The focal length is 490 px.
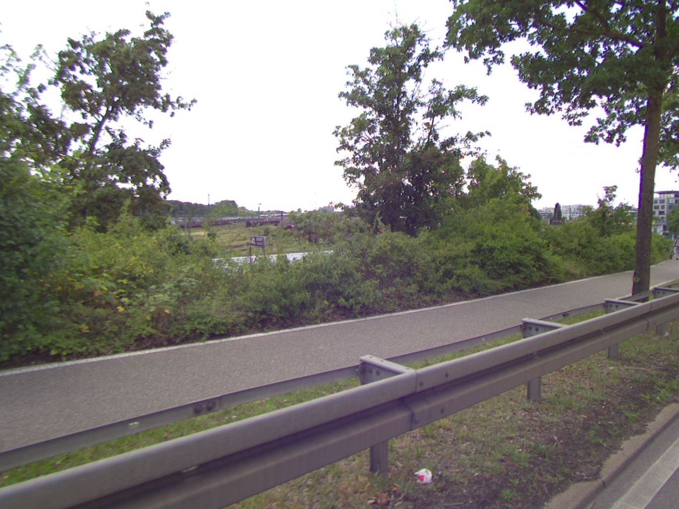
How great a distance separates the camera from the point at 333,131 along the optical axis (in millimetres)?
13474

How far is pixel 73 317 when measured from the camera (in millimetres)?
5590

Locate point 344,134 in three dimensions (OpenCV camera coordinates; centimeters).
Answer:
(15, -321, 1361)

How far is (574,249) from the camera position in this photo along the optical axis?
1539 cm

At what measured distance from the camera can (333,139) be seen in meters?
13.6

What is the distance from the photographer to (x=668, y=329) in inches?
284

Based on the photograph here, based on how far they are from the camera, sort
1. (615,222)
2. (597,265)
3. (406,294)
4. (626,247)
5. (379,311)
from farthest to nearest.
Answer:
(615,222) → (626,247) → (597,265) → (406,294) → (379,311)

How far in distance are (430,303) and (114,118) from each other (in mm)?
8372

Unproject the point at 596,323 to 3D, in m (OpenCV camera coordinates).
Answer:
(3.96, 1.01, 7.72)

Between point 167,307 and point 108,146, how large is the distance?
314 inches

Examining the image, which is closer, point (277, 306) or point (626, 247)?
point (277, 306)

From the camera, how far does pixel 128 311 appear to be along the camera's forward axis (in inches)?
227

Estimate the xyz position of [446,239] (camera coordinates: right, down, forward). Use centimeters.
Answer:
(256, -35, 1187)

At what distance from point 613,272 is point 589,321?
432 inches

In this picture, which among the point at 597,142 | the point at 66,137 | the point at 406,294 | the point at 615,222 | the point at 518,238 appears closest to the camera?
the point at 406,294

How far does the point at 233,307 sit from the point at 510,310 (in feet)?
16.5

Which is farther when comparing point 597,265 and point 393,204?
point 597,265

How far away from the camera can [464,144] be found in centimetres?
1331

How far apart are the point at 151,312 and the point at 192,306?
0.51m

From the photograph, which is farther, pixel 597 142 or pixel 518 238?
pixel 597 142

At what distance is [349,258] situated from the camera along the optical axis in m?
8.26

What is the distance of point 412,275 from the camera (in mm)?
9368

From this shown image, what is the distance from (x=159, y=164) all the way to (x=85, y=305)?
6.96 m
